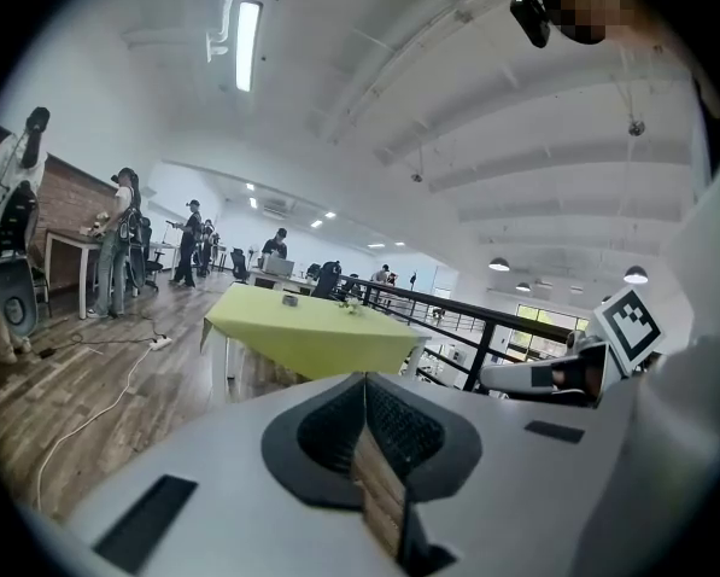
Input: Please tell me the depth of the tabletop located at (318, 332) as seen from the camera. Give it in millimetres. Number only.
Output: 701
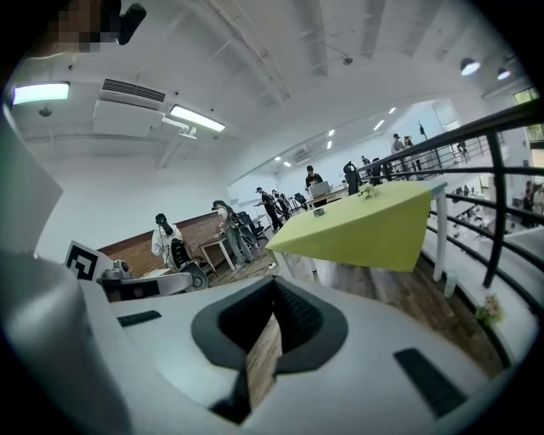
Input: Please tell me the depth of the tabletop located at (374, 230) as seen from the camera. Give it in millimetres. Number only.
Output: 559
